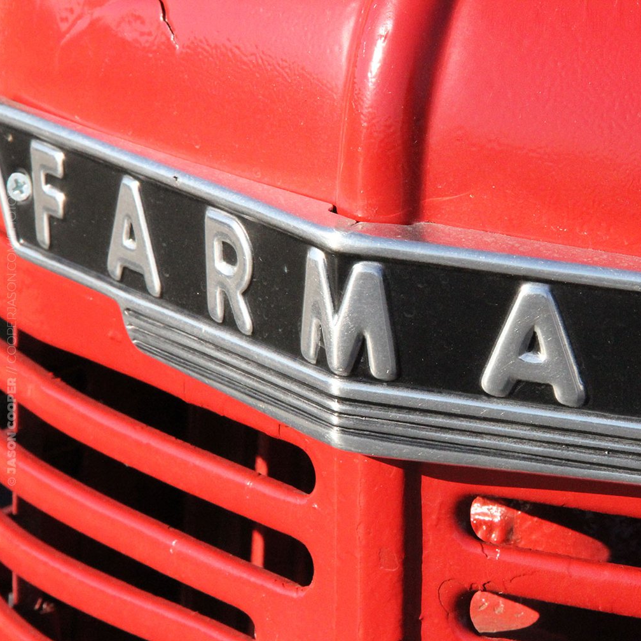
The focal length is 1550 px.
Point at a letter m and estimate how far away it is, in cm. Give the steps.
Position in the image: (347, 318)
Opposite edges: (313, 247), (376, 378)
Size in pixels = sqrt((376 - 313)^2 + (378 - 247)^2) = 145 px
Actual size: about 3.4 cm
Depth = focal length * actual size / size in pixels = 1550 * 3.4 / 145 = 36.3 cm
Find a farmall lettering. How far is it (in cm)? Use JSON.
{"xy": [513, 348], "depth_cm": 36.3}
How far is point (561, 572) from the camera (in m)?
0.38
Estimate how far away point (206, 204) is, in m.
0.39
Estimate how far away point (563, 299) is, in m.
0.36
